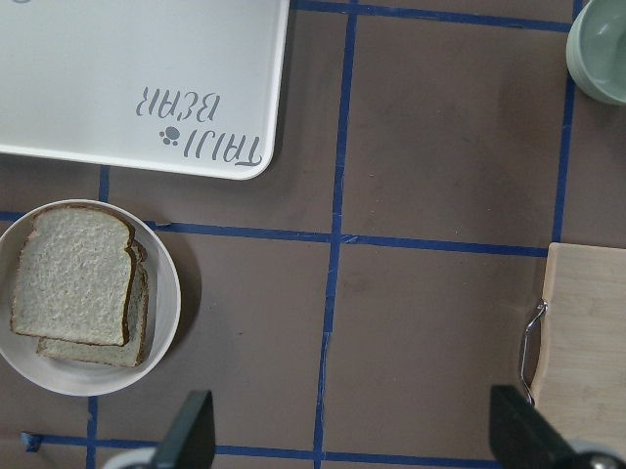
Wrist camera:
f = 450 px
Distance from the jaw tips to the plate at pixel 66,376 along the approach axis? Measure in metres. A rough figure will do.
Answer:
Approximately 0.30 metres.
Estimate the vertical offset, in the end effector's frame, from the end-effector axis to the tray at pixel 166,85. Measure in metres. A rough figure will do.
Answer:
The gripper's vertical error to the tray at pixel 166,85, expressed in its own frame, is 0.18 metres up.
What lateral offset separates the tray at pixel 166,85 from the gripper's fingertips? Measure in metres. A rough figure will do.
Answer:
It comes to 0.16 metres to the left.
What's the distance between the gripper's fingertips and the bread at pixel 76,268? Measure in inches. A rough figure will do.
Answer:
Distance is 14 inches.
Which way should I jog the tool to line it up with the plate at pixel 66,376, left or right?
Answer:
Left, judging by the image.
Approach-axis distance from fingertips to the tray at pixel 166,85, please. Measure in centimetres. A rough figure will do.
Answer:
33 centimetres in the pointing direction.
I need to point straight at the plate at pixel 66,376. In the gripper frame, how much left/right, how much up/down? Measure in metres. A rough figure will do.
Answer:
Go 0.27 metres to the left and 0.12 metres down.
